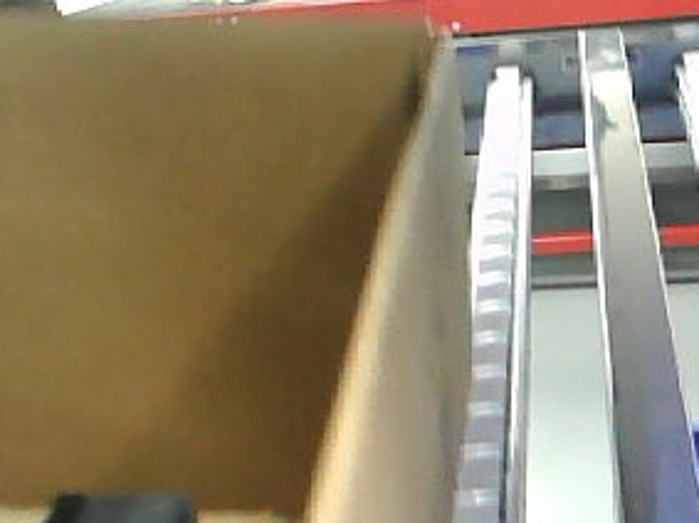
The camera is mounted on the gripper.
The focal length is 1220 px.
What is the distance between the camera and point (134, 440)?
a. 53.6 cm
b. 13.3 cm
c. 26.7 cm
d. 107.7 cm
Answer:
a. 53.6 cm
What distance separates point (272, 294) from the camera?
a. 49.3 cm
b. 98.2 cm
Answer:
a. 49.3 cm
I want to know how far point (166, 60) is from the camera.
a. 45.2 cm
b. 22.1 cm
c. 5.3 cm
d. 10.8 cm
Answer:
a. 45.2 cm
